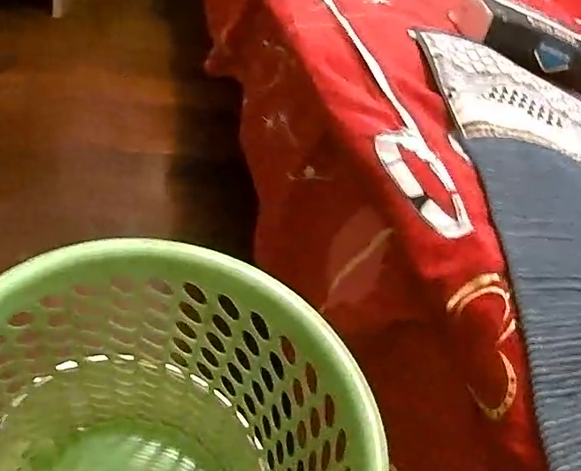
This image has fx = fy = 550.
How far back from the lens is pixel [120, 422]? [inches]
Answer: Estimated at 18.1 in.
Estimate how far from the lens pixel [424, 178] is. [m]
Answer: Around 0.354 m.
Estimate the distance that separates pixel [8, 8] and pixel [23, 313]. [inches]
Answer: Close to 53.1 in.
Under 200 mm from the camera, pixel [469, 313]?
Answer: no
